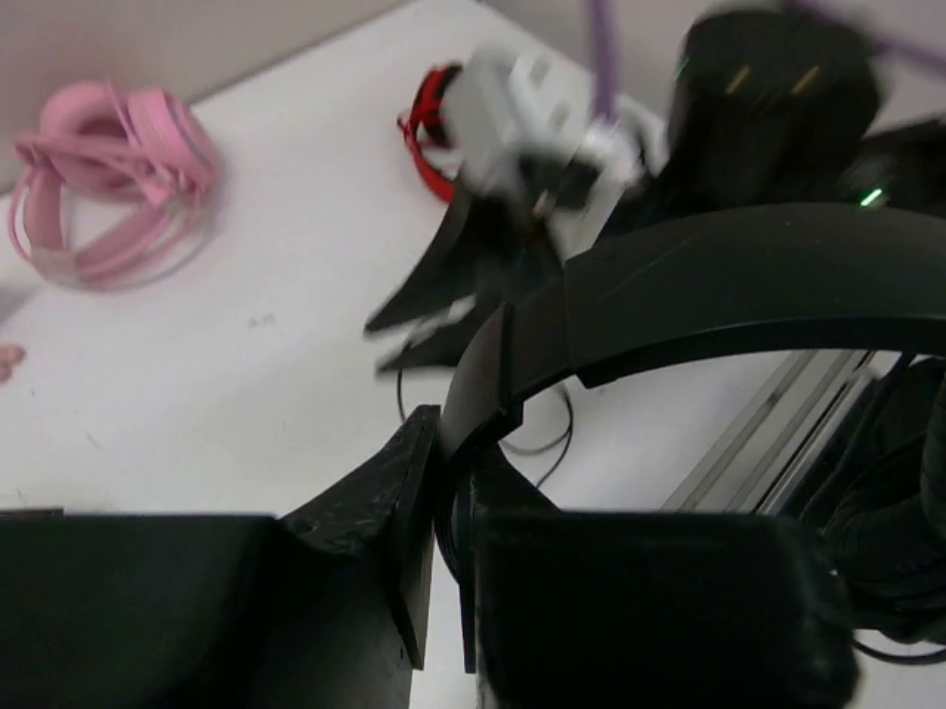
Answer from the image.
Adding atmospheric haze in post, where far objects fade toward gray, which of the headphones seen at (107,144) or the black boom headset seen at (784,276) would keep more of its original color?
the black boom headset
Suppose a coordinate system puts the headphones at a higher x than the black boom headset. Toward which image side, right or left, does x increase?
left
Split the photo with one vertical cut so the headphones and the black boom headset land in different parts: is the black boom headset in the left or right part?
right
A robot ignoring depth compares the image sizes of the headphones and the black boom headset. Would it overestimate or underestimate the true size of the black boom headset relative to the headphones?
overestimate
